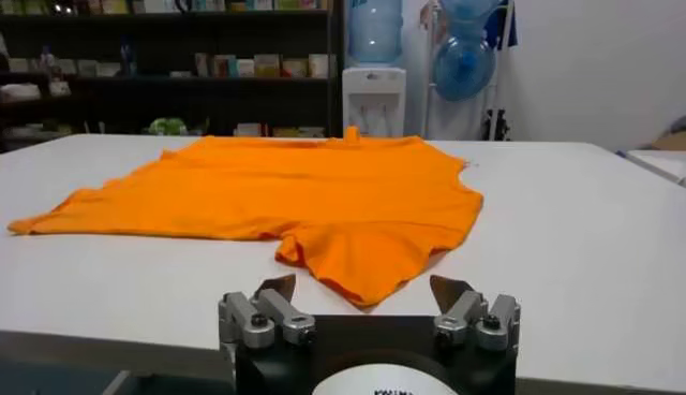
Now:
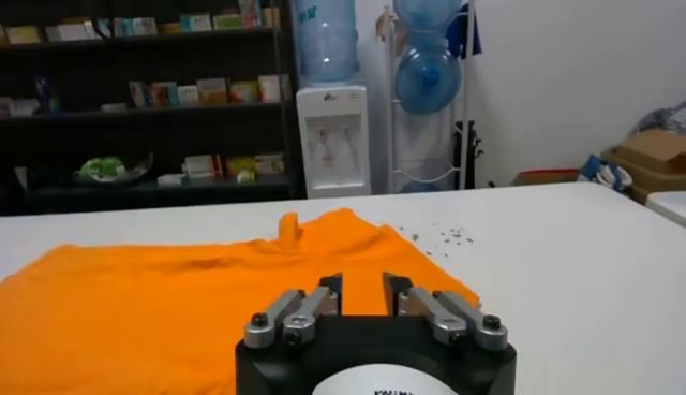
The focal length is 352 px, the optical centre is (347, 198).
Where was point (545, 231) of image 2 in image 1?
[532, 165]
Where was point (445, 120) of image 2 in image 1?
[477, 108]
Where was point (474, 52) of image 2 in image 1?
[510, 44]
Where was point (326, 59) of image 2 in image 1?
[372, 42]
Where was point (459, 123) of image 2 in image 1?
[489, 111]
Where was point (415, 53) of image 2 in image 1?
[454, 41]
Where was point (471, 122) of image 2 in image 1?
[501, 111]
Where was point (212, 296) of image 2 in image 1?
[291, 178]
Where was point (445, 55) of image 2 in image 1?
[482, 45]
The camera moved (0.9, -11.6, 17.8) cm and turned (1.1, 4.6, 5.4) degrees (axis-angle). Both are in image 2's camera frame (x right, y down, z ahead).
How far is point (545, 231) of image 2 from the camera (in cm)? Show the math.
Same point in image 1: (532, 165)
Lens distortion: small
With the camera's turn undone = (532, 165) rotated by (-1.1, -4.6, -5.4) degrees = (494, 158)
Parallax in y = 158 - 231 = -73 px
Pixels from centre = 158 - 198 = -40 px
Depth = (focal length * move down - pixels from centre * move ahead) / parallax = (352 * (-11.6) - (-40) * 17.8) / (-73) = (-4083.2 - (-712)) / (-73) = -3371.2 / (-73) = 46.2 cm
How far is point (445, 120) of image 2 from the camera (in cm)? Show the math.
Same point in image 1: (477, 108)
Lens distortion: small
With the camera's turn undone = (477, 108) rotated by (-1.1, -4.6, -5.4) degrees = (437, 107)
Parallax in y = 107 - 120 = -13 px
Pixels from centre = 107 - 198 = -91 px
Depth = (focal length * move down - pixels from centre * move ahead) / parallax = (352 * (-11.6) - (-91) * 17.8) / (-13) = (-4083.2 - (-1619.8)) / (-13) = -2463.4 / (-13) = 189.5 cm
